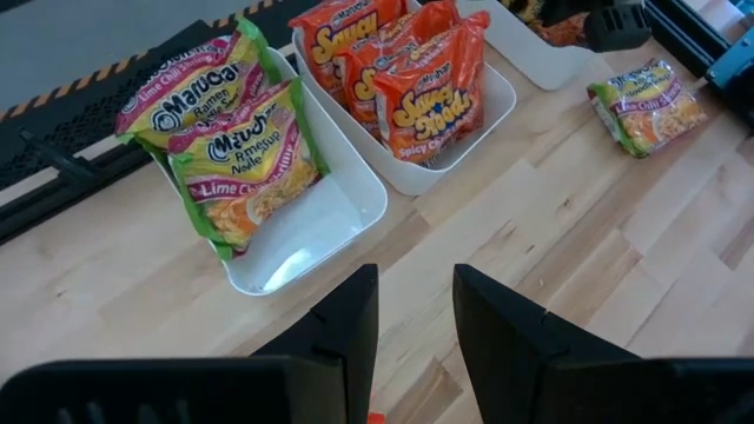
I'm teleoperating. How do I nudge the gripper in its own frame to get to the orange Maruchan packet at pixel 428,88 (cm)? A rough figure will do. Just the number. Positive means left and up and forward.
[-3, 5, 25]

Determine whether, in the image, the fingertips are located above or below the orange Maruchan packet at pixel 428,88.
below

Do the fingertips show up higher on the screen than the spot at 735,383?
yes

